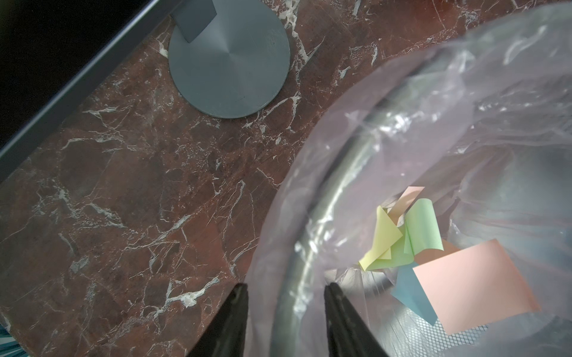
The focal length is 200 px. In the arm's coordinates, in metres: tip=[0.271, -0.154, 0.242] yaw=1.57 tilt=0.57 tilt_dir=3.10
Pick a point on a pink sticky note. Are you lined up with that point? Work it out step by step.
Pink sticky note: pixel (474, 284)
Spot straight below the gripper: (285, 290)
Offset right in the image ≈ 0.164 m
Offset up in the image ≈ -0.029 m (as if seen from straight overhead; perspective puts the point's pixel above the landing spot)
Image right, in the arm's axes = (cos(yaw), sin(yaw)) = (cos(1.57), sin(1.57)) = (0.001, 1.000)
Image up, in the arm's axes = (-sin(yaw), cos(yaw)) = (-1.000, 0.001)
Move = offset right × image right + offset up × image up = 0.164 × (0.001, 1.000) + (-0.029) × (-1.000, 0.001) = (0.029, 0.164) m
New position = tip + move = (0.271, -0.154) + (0.029, 0.164) = (0.300, 0.010) m
Length of the move = √(0.029² + 0.164²) = 0.167 m
Lined up (within 0.02 m)? 0.167 ≥ 0.02, so no
